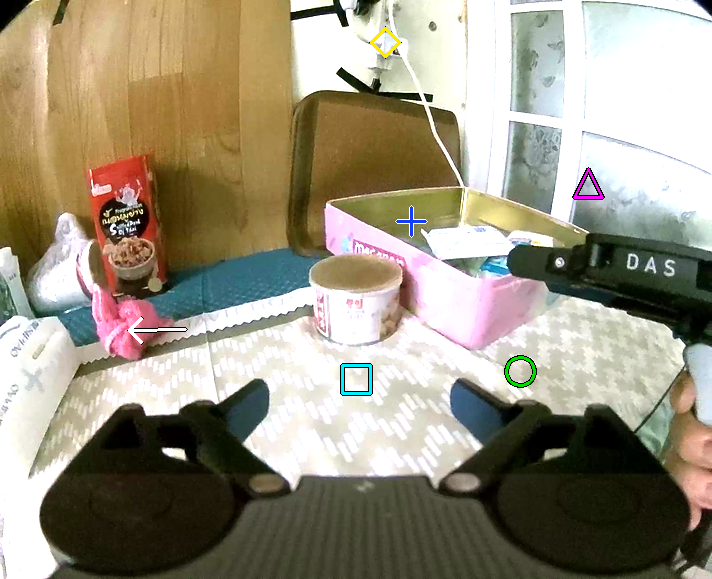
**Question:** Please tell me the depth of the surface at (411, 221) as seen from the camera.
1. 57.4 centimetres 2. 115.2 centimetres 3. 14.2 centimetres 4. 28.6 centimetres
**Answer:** 1

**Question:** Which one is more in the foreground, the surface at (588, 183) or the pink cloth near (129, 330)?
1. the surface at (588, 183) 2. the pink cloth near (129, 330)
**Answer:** 2

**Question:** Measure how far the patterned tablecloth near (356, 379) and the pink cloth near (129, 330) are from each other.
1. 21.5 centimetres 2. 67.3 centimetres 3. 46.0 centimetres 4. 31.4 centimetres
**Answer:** 1

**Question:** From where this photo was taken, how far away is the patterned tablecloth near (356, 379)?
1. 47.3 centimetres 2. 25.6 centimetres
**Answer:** 2

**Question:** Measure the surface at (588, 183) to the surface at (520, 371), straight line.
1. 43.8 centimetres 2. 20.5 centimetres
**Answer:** 1

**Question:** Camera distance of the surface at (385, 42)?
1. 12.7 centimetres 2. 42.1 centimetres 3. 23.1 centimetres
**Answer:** 2

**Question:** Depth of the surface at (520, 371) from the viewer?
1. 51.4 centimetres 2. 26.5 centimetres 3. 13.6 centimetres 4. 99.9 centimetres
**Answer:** 2

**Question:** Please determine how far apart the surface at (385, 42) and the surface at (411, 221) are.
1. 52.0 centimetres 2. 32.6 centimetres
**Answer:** 2

